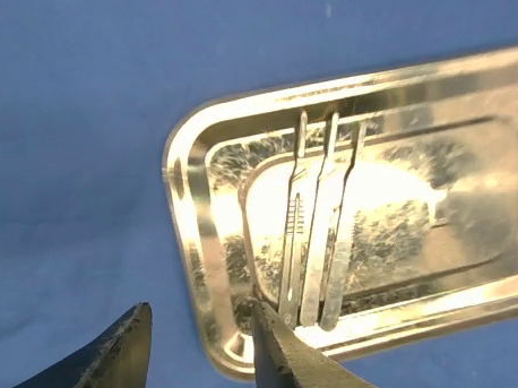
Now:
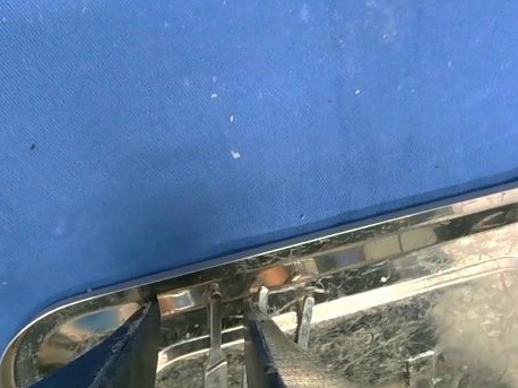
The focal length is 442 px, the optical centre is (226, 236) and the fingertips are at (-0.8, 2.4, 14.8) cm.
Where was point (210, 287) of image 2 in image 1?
[301, 110]
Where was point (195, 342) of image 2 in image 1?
[286, 156]
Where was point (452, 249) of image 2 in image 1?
[459, 103]
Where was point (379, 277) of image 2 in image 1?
[412, 118]
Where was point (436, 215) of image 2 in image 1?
[454, 68]
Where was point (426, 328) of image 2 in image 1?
[442, 165]
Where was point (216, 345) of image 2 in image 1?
[300, 160]
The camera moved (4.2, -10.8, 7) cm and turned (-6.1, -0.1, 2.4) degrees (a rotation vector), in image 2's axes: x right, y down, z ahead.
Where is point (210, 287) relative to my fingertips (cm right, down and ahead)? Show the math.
In image 1: (301, 110)
Lens distortion: small
With the camera's turn undone = (301, 110) rotated by (6.1, 0.1, -2.4) degrees = (298, 54)
Parallax in y = 54 - 287 = -233 px
Pixels from centre = 54 - 236 = -182 px
Depth = (focal length × move down - pixels from centre × move ahead) / parallax = (442 × (-10.8) - (-182) × 7) / (-233) = (-4773.6 - (-1274)) / (-233) = -3499.6 / (-233) = 15.0 cm
Right of the camera = (x - centre x) × depth / focal length = (210 - 226) × 15.0 / 442 = -0.5 cm
Down from the camera = (y - centre y) × depth / focal length = (287 - 236) × 15.0 / 442 = 1.7 cm
From the fingertips = (right, down, depth) - fingertips = (-0.5, 1.7, 15.0) - (-0.8, 2.4, 14.8) = (0.3, -0.7, 0.2) cm
Between the fingers? maybe
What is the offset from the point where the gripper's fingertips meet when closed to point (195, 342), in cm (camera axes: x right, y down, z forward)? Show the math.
In image 1: (286, 156)
Lens distortion: small
With the camera's turn undone = (286, 156) rotated by (6.1, 0.1, -2.4) degrees = (284, 104)
Parallax in y = 104 - 342 = -238 px
Pixels from centre = 104 - 236 = -132 px
Depth = (focal length × move down - pixels from centre × move ahead) / parallax = (442 × (-10.8) - (-132) × 7) / (-238) = (-4773.6 - (-924)) / (-238) = -3849.6 / (-238) = 16.2 cm
Right of the camera = (x - centre x) × depth / focal length = (195 - 226) × 16.2 / 442 = -1.1 cm
Down from the camera = (y - centre y) × depth / focal length = (342 - 236) × 16.2 / 442 = 3.9 cm
From the fingertips = (right, down, depth) - fingertips = (-1.1, 3.9, 16.2) - (-0.8, 2.4, 14.8) = (-0.3, 1.5, 1.4) cm
Between the fingers? no
